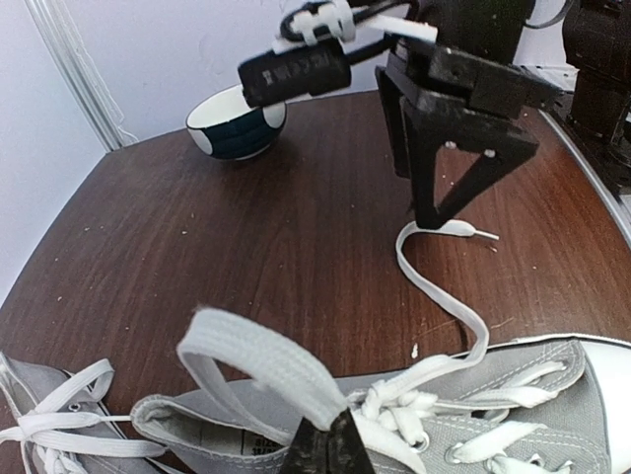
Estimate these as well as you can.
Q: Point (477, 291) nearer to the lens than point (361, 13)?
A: No
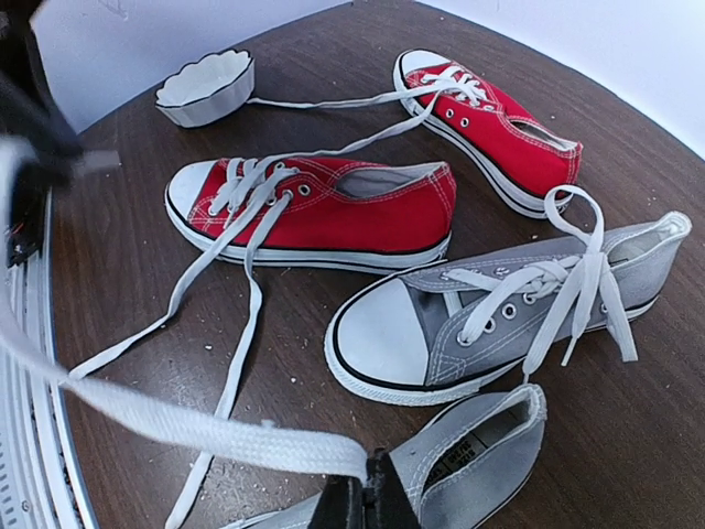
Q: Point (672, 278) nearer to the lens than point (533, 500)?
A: No
